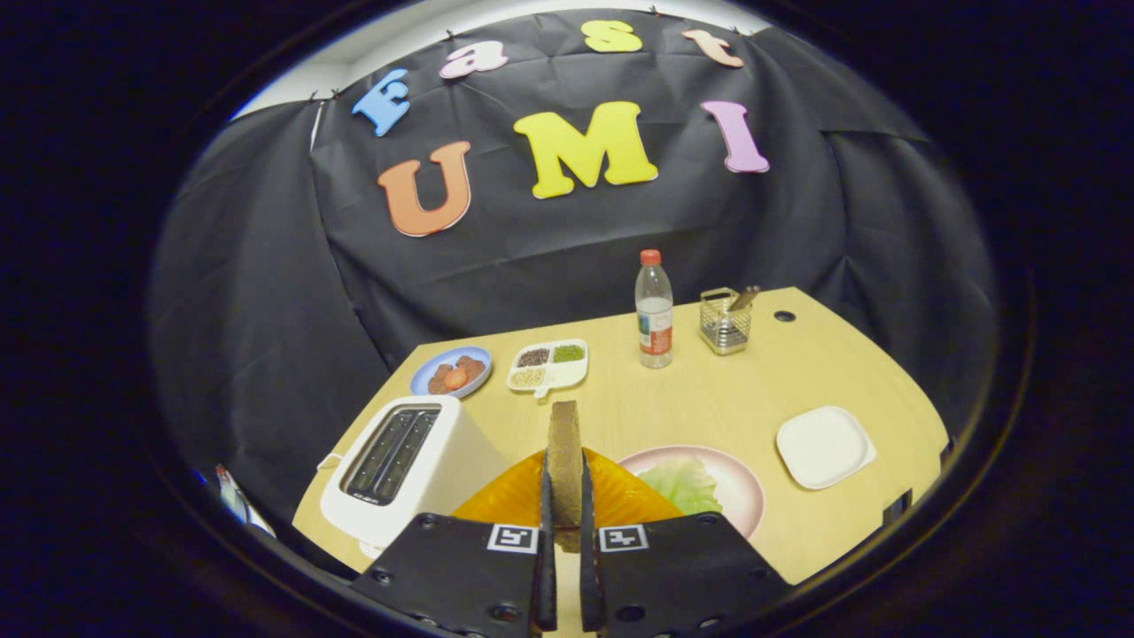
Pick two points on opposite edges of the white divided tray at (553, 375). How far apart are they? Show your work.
Real span ≈ 16.6 cm
Edge pixels: (507, 375), (587, 363)
Span in the image = √((587 - 507)² + (375 - 363)²) = 81 px
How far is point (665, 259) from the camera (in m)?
0.795
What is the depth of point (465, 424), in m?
0.260
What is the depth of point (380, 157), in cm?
61.4
